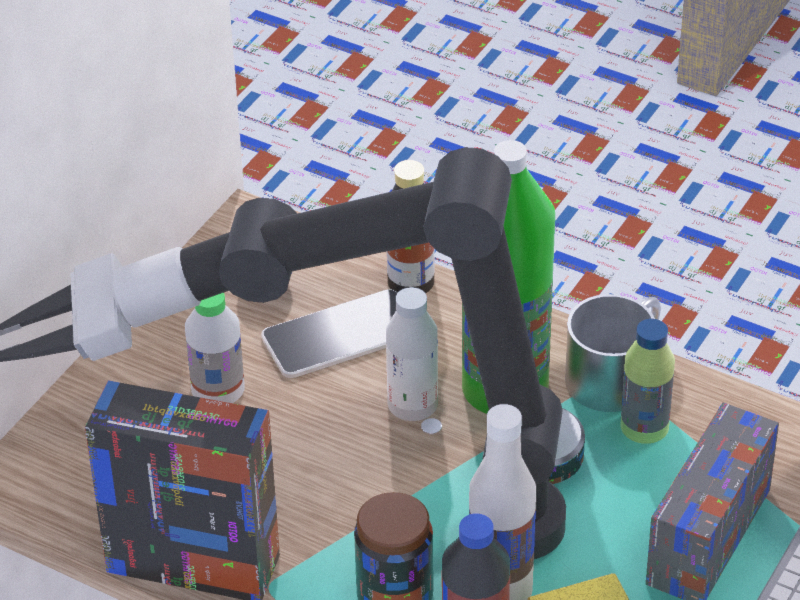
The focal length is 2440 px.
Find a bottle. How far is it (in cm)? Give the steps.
Position in the image: (648, 384)
Edge pixels: (624, 379), (672, 383)
Size in pixels = sqrt((672 - 624)^2 + (383 - 379)^2) = 48 px
True size ≈ 4.6 cm
Depth = focal length * true size / size in pixels = 2440 * 4.6 / 48 = 233.8 cm
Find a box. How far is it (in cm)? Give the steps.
Position in the image: (711, 503)
Edge pixels: (660, 590), (761, 416)
Size in pixels = sqrt((761 - 660)^2 + (590 - 416)^2) = 201 px
True size ≈ 19.1 cm
Depth = focal length * true size / size in pixels = 2440 * 19.1 / 201 = 231.9 cm
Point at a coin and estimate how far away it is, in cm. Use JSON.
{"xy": [431, 426], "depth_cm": 243.1}
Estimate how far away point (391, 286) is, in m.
2.573
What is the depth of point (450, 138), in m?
4.203
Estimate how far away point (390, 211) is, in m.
2.085
